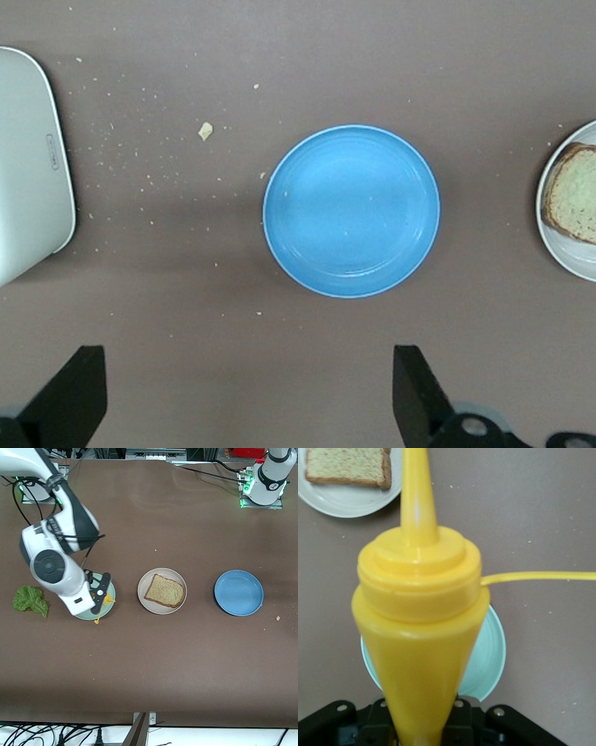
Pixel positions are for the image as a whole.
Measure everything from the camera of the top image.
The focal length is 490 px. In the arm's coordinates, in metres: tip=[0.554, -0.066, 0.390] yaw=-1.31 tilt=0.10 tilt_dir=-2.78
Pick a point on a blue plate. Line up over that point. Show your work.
Blue plate: pixel (351, 212)
Going straight down, the gripper lands at: (269, 161)
Error right in the image: about 0.093 m
Error up in the image: about -0.060 m
Image right, in the arm's axes = (cos(yaw), sin(yaw)) = (cos(-1.31), sin(-1.31)) = (0.258, -0.966)
Image up, in the arm's axes = (-sin(yaw), cos(yaw)) = (0.966, 0.258)
Move = error right * image right + error up * image up = 0.093 * (0.258, -0.966) + (-0.060) * (0.966, 0.258) = (-0.034, -0.105) m
Goal = tip + move = (0.554, -0.066) + (-0.034, -0.105) = (0.520, -0.171) m
Distance to move = sqrt((-0.034)^2 + (-0.105)^2) = 0.110 m
Lined up to begin with (within 0.02 m)? 0.110 >= 0.02, so no
